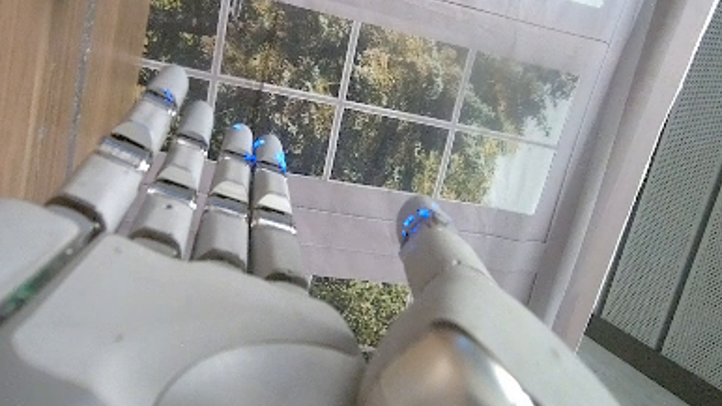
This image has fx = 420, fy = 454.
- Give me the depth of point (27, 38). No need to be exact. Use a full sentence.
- The range from the camera to point (27, 38) is 20 cm.
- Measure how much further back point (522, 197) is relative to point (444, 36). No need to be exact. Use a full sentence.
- Point (522, 197) is more remote from the camera than point (444, 36) by 13 cm.
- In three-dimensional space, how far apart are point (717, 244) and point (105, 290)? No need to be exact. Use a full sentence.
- Between point (717, 244) and point (105, 290), the distance is 165 cm.
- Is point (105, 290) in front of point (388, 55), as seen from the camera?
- Yes.
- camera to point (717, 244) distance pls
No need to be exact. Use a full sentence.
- The distance between the lens and point (717, 244) is 138 cm.
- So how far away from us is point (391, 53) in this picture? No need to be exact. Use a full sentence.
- Point (391, 53) sits 66 cm from the camera.
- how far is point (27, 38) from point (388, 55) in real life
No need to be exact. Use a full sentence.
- distance from point (388, 55) to point (27, 38) is roughly 53 cm
